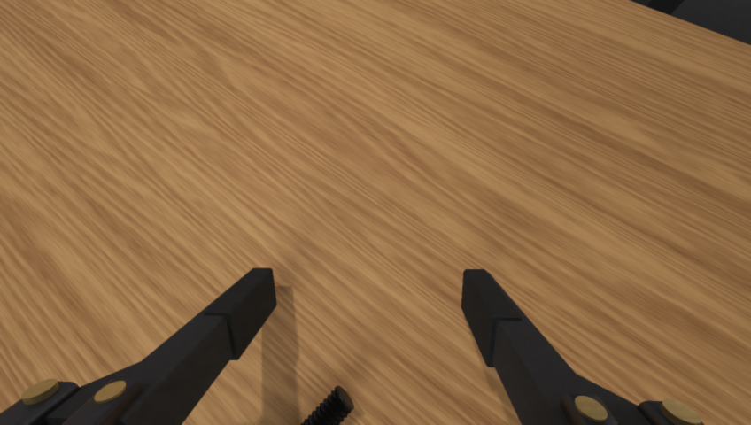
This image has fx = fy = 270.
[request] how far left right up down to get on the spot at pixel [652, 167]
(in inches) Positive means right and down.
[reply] [5.7, -1.8]
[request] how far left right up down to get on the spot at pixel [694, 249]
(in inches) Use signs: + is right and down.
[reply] [5.9, -0.4]
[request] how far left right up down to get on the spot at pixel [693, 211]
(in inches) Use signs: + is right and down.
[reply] [6.2, -1.0]
